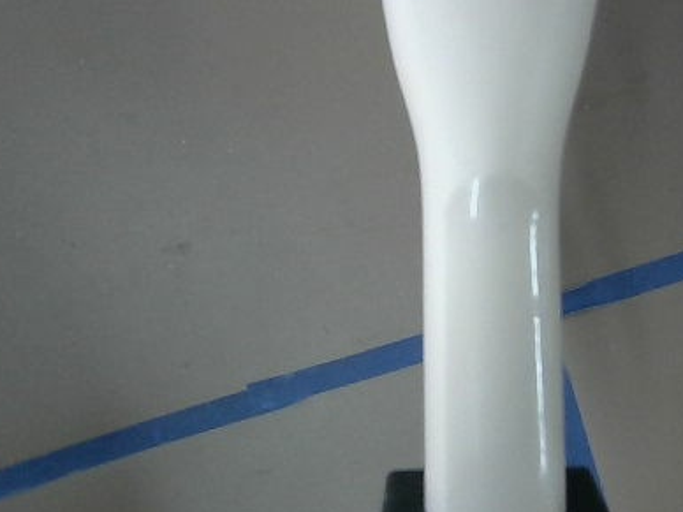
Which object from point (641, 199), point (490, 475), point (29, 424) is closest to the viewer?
point (490, 475)

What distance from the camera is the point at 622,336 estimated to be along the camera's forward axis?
0.272m

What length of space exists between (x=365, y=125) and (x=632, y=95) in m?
0.089

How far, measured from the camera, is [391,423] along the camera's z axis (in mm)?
284

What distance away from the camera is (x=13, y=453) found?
0.970 ft

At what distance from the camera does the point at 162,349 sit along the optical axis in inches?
11.23

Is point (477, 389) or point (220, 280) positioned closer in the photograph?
point (477, 389)

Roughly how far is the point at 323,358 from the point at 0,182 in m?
0.120

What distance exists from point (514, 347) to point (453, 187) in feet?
0.101

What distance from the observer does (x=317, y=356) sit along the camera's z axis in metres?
0.281

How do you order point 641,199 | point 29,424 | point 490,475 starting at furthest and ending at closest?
point 29,424, point 641,199, point 490,475

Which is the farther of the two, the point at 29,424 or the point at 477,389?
the point at 29,424

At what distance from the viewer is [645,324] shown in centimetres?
27.1

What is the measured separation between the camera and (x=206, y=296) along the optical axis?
28.1 centimetres

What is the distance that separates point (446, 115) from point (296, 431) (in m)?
0.169

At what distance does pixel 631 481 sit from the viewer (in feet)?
0.920

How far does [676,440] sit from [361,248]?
12.9 centimetres

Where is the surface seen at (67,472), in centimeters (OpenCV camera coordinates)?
(-9.3, 7.4, 29.5)

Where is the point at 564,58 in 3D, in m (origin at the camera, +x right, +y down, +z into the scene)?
(0.041, -0.036, 0.145)

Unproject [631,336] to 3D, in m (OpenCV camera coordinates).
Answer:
(0.099, 0.028, 0.272)

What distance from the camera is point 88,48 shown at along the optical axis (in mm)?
269

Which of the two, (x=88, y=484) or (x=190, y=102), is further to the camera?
(x=88, y=484)
